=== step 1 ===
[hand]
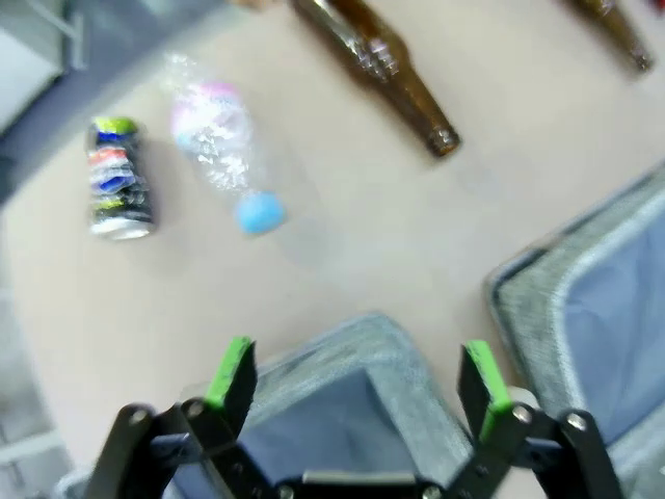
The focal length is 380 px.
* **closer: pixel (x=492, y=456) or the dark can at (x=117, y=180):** Pixel (x=492, y=456)
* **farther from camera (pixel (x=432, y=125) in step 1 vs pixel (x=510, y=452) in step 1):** Pixel (x=432, y=125) in step 1
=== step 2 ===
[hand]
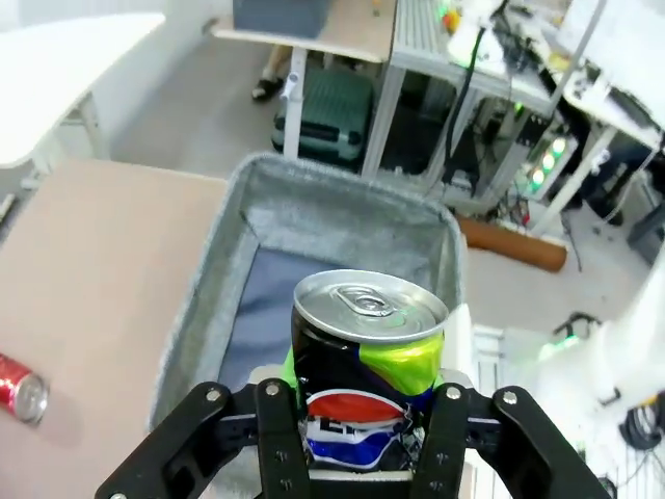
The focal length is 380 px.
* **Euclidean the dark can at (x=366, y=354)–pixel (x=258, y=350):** 10.1 inches
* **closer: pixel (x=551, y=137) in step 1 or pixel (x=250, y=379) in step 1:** Pixel (x=250, y=379) in step 1
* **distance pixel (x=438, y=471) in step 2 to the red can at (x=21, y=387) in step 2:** 14.1 inches
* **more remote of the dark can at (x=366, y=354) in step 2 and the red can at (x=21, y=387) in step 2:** The red can
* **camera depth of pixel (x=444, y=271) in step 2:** 14.0 inches
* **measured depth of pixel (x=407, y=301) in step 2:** 5.0 inches
